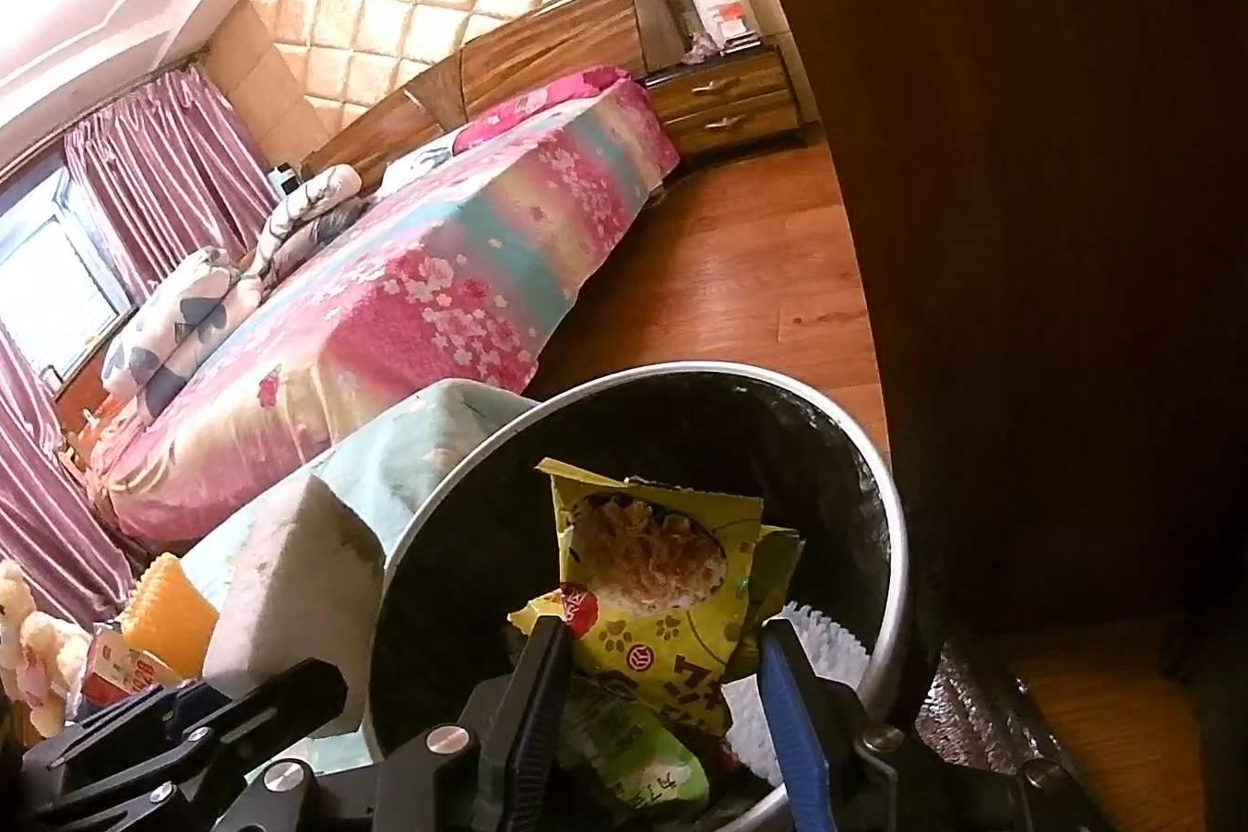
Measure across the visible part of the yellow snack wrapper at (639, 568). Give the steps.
Physical span ≈ 4.4 cm
Endpoints: (607, 689), (662, 485)
Span in the image = √((662 − 607)² + (689 − 485)²) = 211 px
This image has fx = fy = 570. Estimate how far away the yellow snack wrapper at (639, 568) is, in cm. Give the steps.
Distance = focal length × physical span ÷ span in the image = 570 × 4.4 ÷ 211 = 11.9 cm
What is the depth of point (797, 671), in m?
0.094
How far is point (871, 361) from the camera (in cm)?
87.9
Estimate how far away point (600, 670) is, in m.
0.113
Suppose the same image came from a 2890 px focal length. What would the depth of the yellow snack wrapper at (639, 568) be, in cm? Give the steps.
Distance = focal length × physical span ÷ span in the image = 2890 × 4.4 ÷ 211 = 60.3 cm
